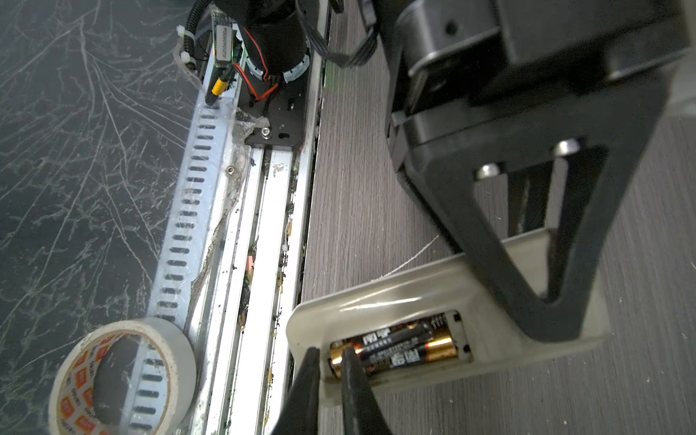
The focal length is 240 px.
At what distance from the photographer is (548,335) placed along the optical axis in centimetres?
8.5

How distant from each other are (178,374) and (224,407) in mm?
49

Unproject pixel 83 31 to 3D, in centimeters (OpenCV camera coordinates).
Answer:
(-28.5, -20.3, 27.9)

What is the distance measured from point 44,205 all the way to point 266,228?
21.3cm

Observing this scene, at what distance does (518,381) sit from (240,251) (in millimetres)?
266

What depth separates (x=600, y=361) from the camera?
0.211 m

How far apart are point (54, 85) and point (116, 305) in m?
0.240

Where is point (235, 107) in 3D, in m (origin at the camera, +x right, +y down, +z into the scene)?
(-0.103, -0.111, 0.257)

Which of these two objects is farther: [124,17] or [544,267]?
[124,17]

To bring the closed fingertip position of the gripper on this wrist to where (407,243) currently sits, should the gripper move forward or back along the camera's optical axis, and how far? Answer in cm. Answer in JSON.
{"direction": "forward", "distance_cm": 13.9}

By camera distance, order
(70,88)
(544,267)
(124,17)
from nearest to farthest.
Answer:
1. (544,267)
2. (70,88)
3. (124,17)

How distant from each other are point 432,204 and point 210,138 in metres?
0.244

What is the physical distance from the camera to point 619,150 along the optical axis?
70 millimetres

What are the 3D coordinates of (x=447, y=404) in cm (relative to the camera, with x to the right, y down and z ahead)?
(9.6, 14.4, 20.2)

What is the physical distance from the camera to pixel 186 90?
10.35 inches

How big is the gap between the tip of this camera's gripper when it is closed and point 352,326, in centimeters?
1.4

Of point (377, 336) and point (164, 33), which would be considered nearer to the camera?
point (377, 336)

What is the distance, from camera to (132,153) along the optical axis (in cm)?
24.6

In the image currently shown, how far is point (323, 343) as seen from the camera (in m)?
0.098

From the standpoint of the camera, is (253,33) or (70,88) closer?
(253,33)

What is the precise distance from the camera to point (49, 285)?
0.707ft

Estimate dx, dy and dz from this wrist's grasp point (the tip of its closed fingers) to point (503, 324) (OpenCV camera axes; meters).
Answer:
(0.067, -0.012, 0.000)

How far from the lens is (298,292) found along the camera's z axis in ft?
0.736

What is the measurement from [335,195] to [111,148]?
0.757 ft

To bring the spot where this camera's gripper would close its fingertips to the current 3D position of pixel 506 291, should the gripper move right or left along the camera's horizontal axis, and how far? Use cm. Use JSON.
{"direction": "right", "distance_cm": 6.1}

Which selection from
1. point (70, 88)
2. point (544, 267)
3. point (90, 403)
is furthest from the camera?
point (70, 88)

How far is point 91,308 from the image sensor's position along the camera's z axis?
0.693ft
